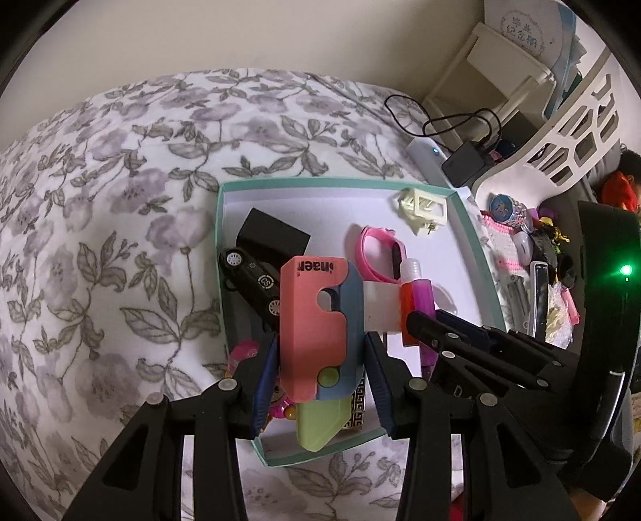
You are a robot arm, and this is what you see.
<question>The spot at (428, 253) closer than 0.2m to the lens? True or false?</question>
<answer>false</answer>
<question>Where along the depth axis is the teal-rimmed white tray seen at (476, 244), counting from the camera? I need it in m.</question>
<answer>0.267m</answer>
<question>Which one is farther, camera-wise: the floral bedspread seen at (119, 200) or the spot at (468, 373)?</question>
<answer>the floral bedspread seen at (119, 200)</answer>
